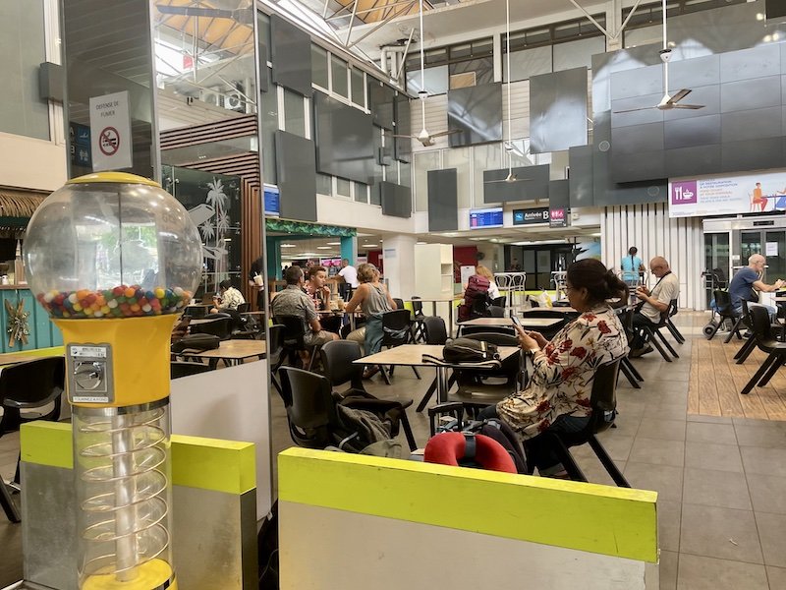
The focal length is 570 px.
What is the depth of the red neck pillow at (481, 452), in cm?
166.8
